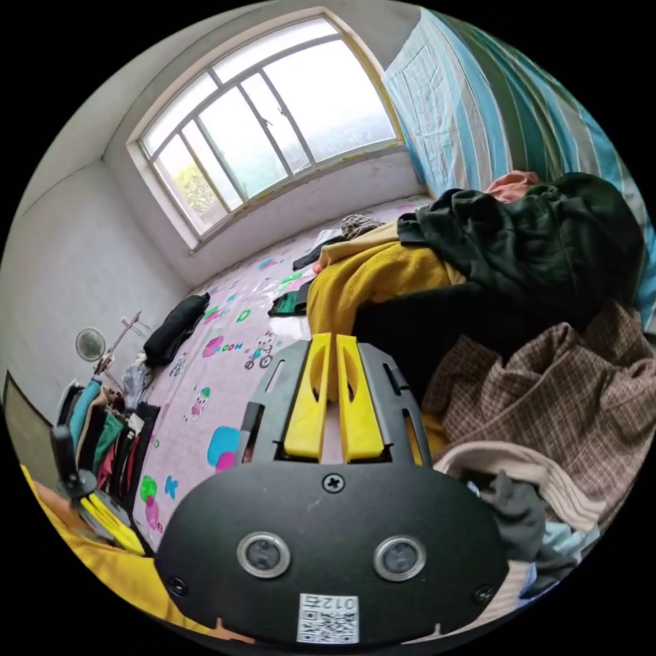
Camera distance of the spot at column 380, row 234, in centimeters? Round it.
Looks like 32 centimeters.
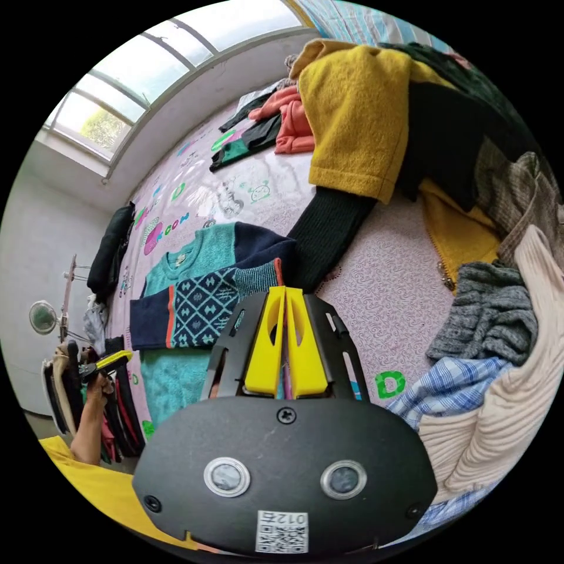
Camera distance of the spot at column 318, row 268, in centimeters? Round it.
Looks like 20 centimeters.
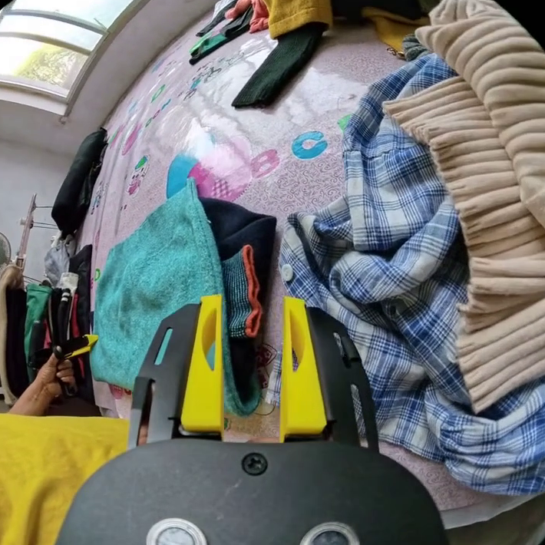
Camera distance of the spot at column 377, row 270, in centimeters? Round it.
Looks like 12 centimeters.
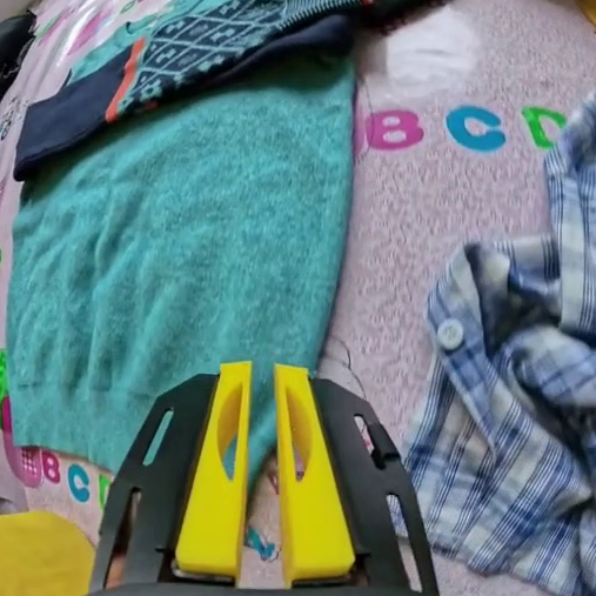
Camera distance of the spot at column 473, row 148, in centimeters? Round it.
Looks like 18 centimeters.
